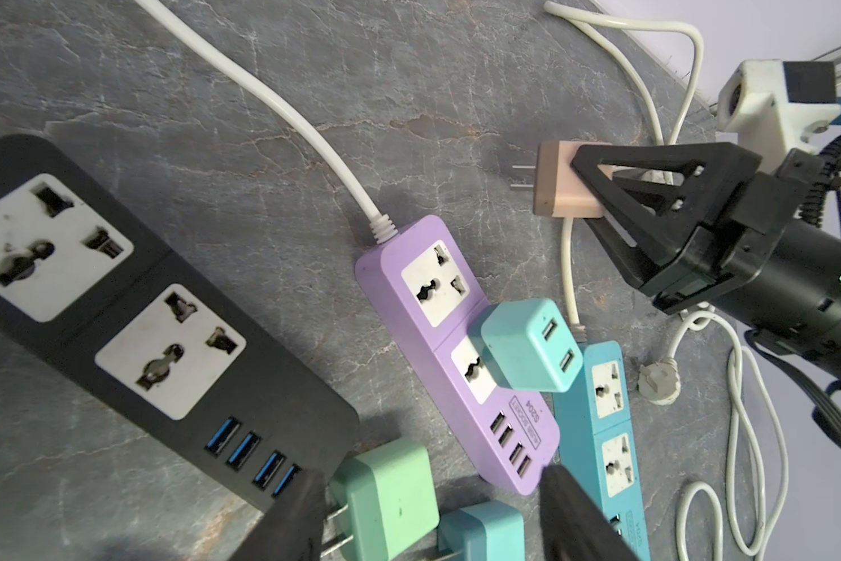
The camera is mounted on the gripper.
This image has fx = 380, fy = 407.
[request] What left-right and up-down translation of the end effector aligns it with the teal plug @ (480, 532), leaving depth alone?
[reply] 3.1 cm right / 12.0 cm down
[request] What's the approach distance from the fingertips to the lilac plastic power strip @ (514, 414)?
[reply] 10.4 cm
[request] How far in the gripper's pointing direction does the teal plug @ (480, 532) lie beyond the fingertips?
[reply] 6.3 cm
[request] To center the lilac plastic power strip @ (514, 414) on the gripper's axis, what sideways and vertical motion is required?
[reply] 5.5 cm right / 8.3 cm down
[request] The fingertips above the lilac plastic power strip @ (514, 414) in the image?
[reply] no
